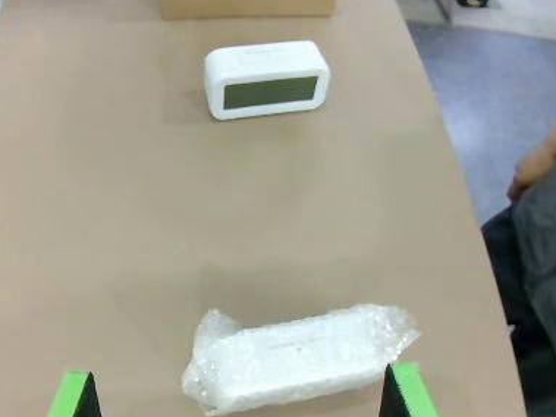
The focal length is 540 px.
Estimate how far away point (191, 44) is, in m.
0.673
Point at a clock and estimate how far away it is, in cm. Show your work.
Pixel: (279, 78)
Edges: (206, 86), (328, 71)
Size in the image = √((328 − 206)² + (86 − 71)²) = 123 px
True size ≈ 13.8 cm
Depth = focal length × true size ÷ size in the image = 540 × 13.8 ÷ 123 = 60.6 cm
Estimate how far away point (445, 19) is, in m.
2.140
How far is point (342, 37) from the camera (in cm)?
69.9
